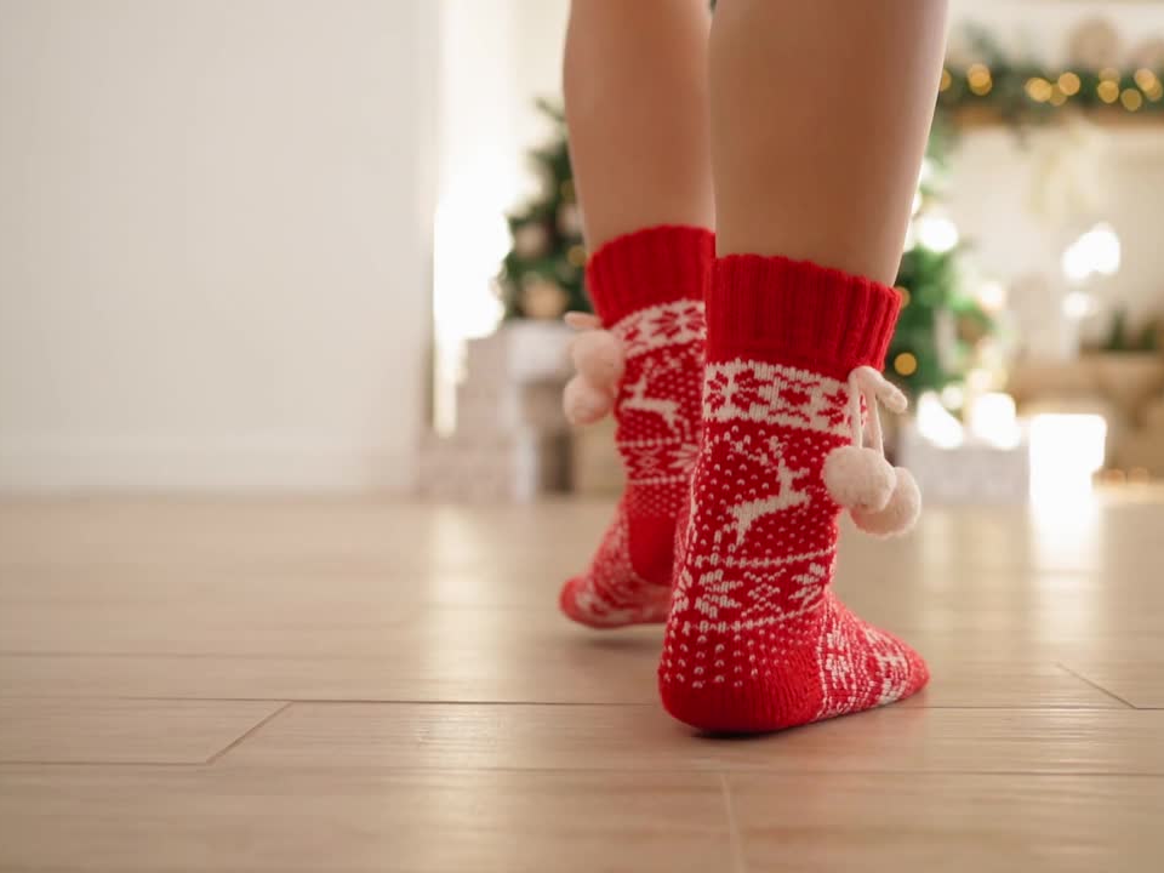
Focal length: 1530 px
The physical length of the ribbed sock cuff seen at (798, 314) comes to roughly 3.3 inches.
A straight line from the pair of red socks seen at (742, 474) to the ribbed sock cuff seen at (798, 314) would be 3.0 inches long.
